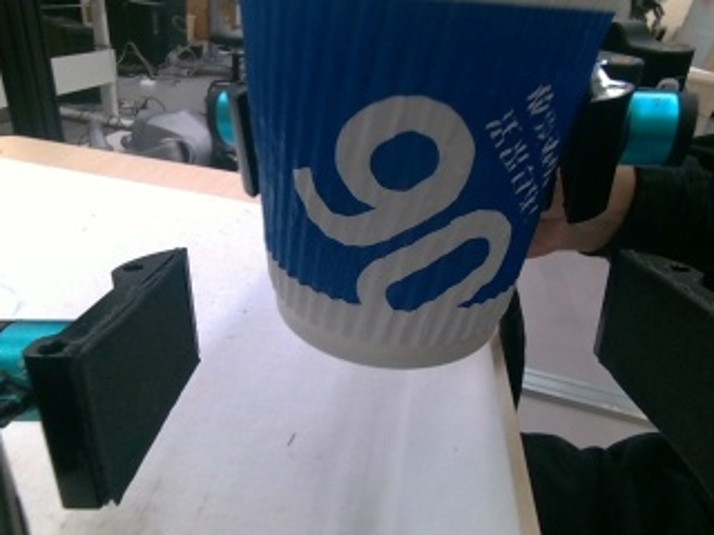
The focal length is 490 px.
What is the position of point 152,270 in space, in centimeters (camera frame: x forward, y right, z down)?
(10.8, -4.6, 0.1)

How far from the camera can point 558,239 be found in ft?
0.770

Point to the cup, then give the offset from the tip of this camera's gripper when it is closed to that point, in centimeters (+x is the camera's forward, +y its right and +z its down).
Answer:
(416,177), offset (-5.1, -0.1, -1.9)

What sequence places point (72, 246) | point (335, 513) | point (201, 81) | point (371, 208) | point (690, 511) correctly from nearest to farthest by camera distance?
point (371, 208)
point (335, 513)
point (690, 511)
point (72, 246)
point (201, 81)

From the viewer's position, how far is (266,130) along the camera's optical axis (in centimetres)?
7.0

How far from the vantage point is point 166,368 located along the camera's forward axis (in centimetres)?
10.7

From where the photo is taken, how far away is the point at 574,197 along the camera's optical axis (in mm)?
79

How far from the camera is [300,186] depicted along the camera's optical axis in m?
0.069

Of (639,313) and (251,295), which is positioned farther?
(251,295)

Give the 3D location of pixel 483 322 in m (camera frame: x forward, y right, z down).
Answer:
(0.082, 0.021, 0.009)

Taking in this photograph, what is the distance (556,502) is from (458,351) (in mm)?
302

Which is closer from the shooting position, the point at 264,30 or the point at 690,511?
the point at 264,30

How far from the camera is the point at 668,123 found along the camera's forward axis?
78 millimetres

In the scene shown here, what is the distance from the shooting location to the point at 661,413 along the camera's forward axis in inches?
4.03

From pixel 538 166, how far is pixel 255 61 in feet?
0.151

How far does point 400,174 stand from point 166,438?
0.729ft

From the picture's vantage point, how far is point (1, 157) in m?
0.515

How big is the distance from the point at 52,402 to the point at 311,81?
67 mm
